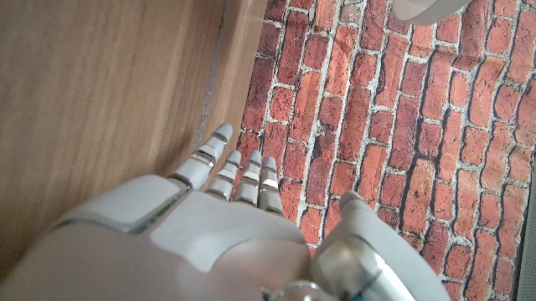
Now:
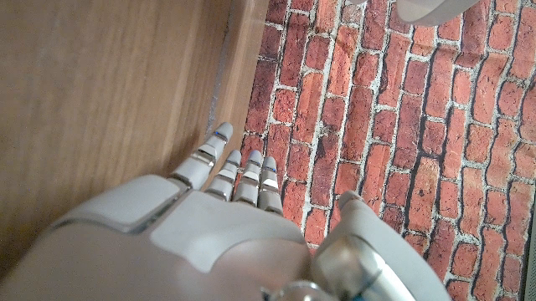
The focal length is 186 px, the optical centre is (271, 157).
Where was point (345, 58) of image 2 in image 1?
[343, 58]
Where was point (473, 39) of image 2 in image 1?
[471, 42]
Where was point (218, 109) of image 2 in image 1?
[212, 105]
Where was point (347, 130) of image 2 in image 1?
[344, 129]
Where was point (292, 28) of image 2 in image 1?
[291, 26]
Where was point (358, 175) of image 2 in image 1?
[353, 175]
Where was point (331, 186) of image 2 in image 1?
[326, 186]
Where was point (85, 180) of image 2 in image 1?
[63, 170]
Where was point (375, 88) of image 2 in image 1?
[373, 88]
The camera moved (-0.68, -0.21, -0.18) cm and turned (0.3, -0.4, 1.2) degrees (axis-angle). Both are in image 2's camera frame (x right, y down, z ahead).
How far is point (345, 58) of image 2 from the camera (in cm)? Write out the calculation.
Match in image 1: (343, 58)
Lens distortion: small, but non-square pixels can throw off triangulation
Depth: about 52.4 cm
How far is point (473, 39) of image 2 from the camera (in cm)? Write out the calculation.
Match in image 1: (471, 42)
Lens distortion: small, but non-square pixels can throw off triangulation
Depth: about 52.0 cm
